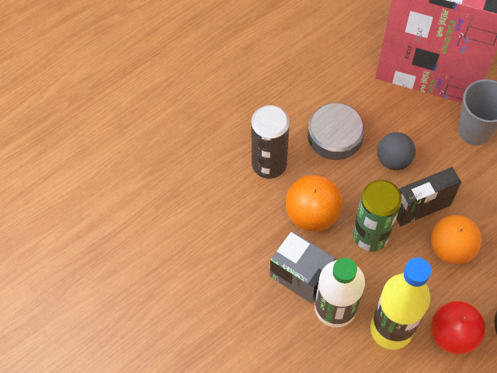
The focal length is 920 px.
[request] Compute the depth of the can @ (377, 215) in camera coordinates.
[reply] The camera is 4.0 ft from the can @ (377, 215).
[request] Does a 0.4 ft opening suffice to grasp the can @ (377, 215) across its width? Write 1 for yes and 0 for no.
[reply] 1
